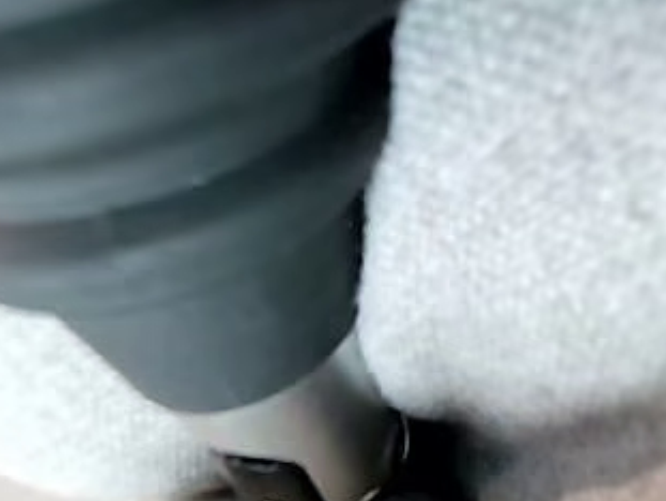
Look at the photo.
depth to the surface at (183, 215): 48 mm
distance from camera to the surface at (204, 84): 41 mm
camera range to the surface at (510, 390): 61 mm
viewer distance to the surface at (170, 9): 39 mm
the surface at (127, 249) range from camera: 49 mm
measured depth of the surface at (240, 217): 49 mm
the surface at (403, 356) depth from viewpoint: 67 mm
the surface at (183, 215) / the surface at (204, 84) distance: 11 mm
